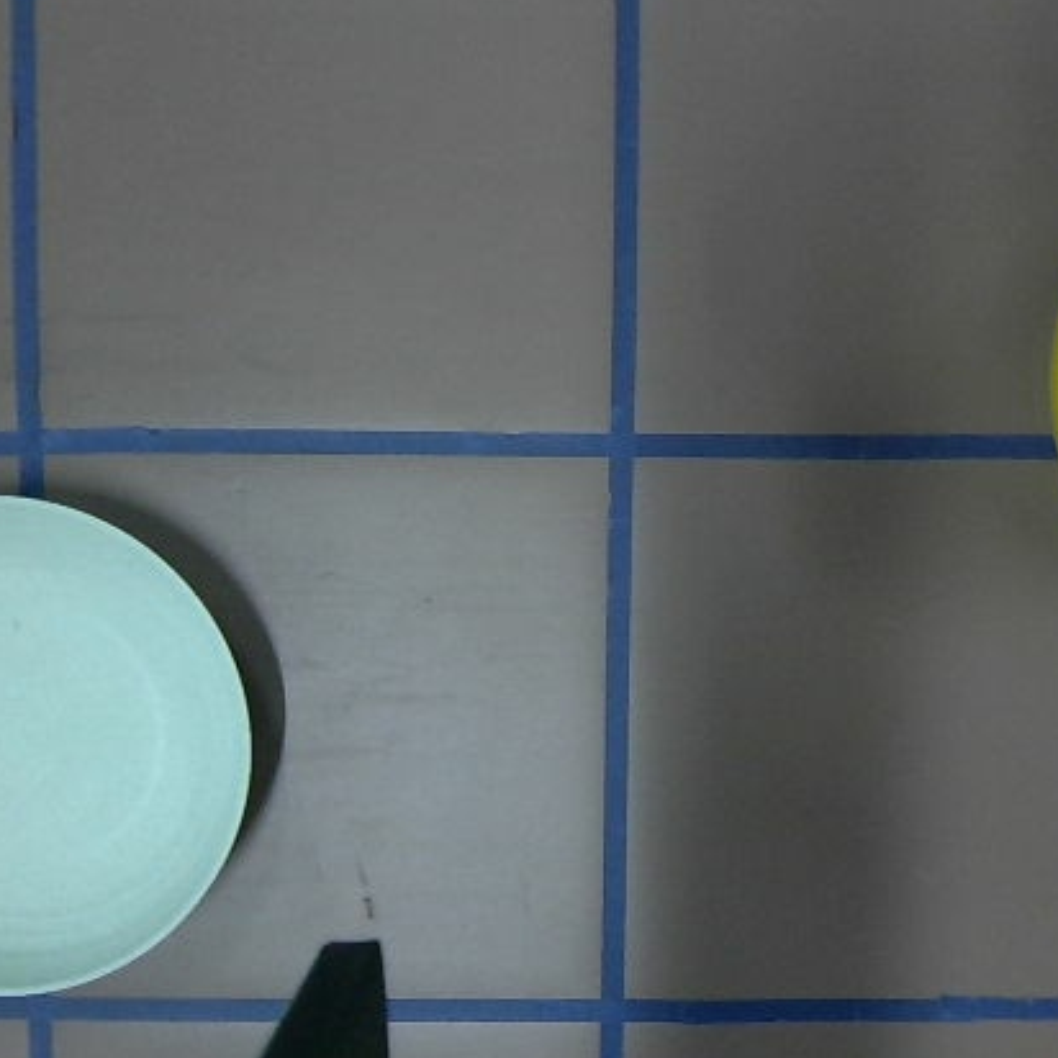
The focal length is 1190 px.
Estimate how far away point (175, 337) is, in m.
0.485
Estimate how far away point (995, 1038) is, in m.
0.505
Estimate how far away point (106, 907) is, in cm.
49.0
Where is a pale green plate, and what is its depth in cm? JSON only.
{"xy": [34, 715], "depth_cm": 49.0}
